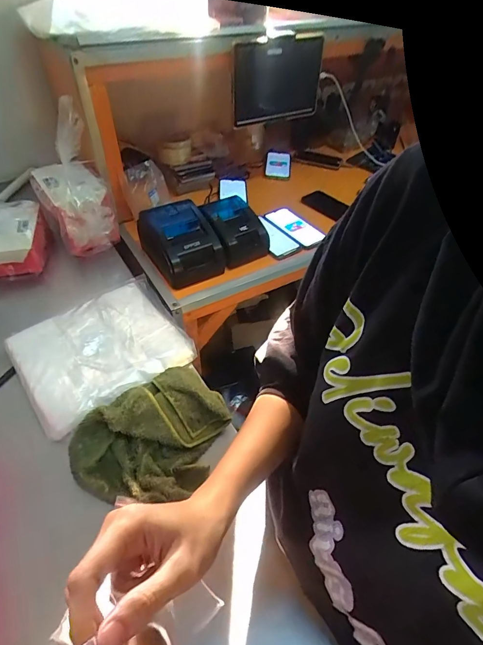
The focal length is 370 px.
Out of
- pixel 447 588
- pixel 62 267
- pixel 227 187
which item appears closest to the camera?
pixel 447 588

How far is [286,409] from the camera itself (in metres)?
0.377

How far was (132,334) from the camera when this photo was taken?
63.8cm

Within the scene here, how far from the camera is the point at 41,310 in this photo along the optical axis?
832 mm

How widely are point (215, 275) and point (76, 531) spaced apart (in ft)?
1.737

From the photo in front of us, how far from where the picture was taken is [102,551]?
0.215m

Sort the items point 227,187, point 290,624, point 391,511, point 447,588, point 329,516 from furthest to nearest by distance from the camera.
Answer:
point 227,187 > point 290,624 > point 329,516 > point 391,511 > point 447,588

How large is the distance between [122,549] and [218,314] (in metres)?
0.617

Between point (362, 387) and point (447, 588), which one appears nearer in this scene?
point (447, 588)

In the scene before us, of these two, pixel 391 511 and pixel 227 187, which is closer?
pixel 391 511

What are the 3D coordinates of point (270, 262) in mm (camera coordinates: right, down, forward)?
(65, -136, 848)

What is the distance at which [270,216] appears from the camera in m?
0.963

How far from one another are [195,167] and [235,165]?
0.573 ft

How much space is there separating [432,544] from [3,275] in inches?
34.01

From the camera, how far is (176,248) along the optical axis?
759 millimetres

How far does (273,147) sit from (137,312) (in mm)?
881

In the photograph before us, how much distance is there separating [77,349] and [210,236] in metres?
0.356

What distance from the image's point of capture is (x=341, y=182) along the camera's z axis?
1.257 m

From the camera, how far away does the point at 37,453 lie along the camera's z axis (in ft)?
1.997

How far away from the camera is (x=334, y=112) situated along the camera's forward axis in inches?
51.80

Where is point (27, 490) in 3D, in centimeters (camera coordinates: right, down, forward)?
(-34.1, 26.8, 57.8)

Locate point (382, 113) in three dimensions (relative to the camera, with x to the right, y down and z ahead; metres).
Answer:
(0.494, -0.734, 1.330)

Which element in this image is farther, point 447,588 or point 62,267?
point 62,267
